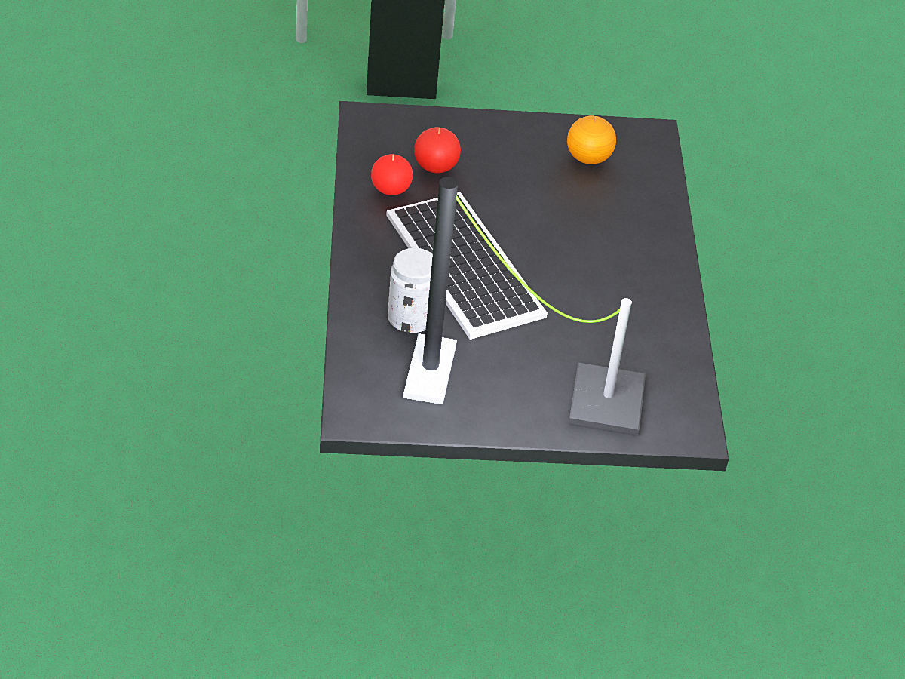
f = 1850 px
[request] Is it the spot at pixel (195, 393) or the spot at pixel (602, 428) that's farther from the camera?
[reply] Given the spot at pixel (195, 393) and the spot at pixel (602, 428), the farther one from the lens is the spot at pixel (195, 393).
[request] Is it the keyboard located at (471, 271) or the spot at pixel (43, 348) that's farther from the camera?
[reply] Given the keyboard located at (471, 271) and the spot at pixel (43, 348), the farther one from the lens is the spot at pixel (43, 348).
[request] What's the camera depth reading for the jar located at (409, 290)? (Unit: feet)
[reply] The range from the camera to the jar located at (409, 290) is 8.8 feet.
